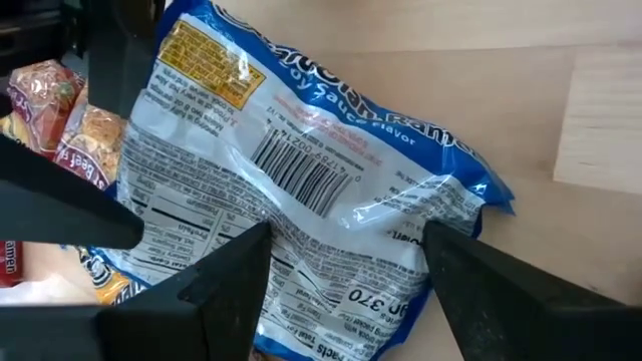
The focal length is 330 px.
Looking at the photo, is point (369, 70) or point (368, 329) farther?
point (369, 70)

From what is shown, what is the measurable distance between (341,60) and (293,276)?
10.5 centimetres

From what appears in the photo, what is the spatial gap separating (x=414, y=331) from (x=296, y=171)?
0.286 feet

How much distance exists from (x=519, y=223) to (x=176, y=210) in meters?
0.12

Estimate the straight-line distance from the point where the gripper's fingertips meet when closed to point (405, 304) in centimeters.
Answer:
3.0

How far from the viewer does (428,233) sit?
0.10 meters

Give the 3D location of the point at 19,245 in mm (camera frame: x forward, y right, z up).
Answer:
(329, -307, -65)

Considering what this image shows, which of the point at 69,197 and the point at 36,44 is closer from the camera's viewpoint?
the point at 69,197

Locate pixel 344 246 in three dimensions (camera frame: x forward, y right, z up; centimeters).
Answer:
(10.6, 0.8, -2.1)

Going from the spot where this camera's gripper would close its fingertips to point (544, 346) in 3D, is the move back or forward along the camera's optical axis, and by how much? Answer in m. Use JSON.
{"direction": "back", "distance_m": 0.050}

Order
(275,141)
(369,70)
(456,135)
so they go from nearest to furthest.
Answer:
(275,141) < (456,135) < (369,70)

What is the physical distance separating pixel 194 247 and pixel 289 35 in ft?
0.40

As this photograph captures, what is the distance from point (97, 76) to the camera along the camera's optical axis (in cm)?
13.7

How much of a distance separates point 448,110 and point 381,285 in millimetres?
75

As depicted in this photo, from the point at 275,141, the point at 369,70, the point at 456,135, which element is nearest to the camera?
the point at 275,141

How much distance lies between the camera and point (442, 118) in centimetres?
13.4

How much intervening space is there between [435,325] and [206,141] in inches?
4.45

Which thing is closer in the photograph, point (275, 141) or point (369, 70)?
point (275, 141)

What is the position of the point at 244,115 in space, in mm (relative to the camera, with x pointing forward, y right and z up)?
(102, -24, 21)

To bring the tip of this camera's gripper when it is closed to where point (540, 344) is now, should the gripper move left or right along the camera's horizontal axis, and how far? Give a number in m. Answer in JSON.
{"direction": "right", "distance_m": 0.030}

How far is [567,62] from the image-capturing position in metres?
0.11

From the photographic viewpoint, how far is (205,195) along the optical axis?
109mm

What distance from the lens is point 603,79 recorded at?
108 mm

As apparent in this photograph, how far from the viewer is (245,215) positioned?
0.360ft

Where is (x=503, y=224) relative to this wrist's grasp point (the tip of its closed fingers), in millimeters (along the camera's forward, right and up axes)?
(12, 58, 3)

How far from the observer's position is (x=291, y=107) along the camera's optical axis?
0.10m

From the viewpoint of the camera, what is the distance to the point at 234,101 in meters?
0.10
